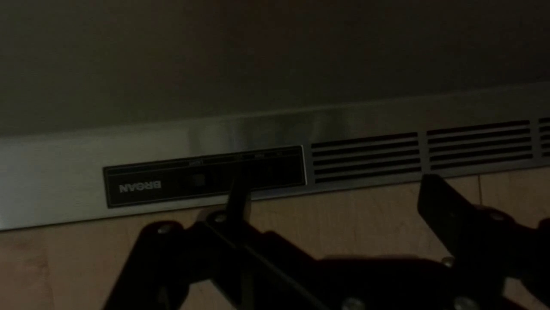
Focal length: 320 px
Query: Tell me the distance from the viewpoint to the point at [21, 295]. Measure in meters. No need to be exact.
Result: Somewhere near 0.23 m.
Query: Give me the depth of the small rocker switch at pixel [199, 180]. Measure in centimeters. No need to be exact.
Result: Close to 23 cm.
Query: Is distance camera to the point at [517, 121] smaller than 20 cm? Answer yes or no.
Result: No.
